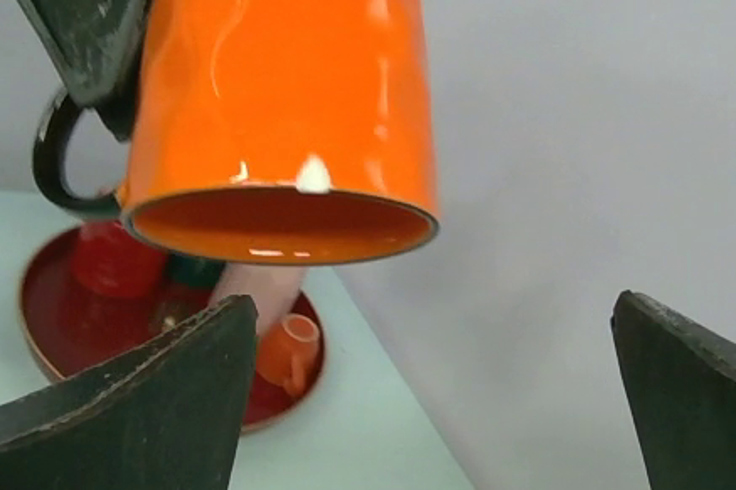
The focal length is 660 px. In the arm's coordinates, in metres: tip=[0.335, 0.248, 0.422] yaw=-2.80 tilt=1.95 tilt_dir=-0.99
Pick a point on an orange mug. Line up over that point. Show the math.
Orange mug: at (283, 152)
Spot straight below the gripper: below the image
Gap right in the image ~ -0.046 m
Gap up in the image ~ 0.025 m
Image right, in the arm's axes = (cos(yaw), sin(yaw)) = (cos(-2.80), sin(-2.80)) = (-0.942, -0.335)
Image up, in the arm's axes = (-sin(yaw), cos(yaw)) = (0.335, -0.942)
Move = gap right * image right + gap up * image up = -0.046 * (-0.942, -0.335) + 0.025 * (0.335, -0.942) = (0.052, -0.008) m
Goal = tip + move = (0.335, 0.248) + (0.052, -0.008) = (0.387, 0.240) m
Distance to move = sqrt(0.052**2 + (-0.008)**2) = 0.053 m
Lined up before the move (within 0.02 m)? 0.053 >= 0.02, so no
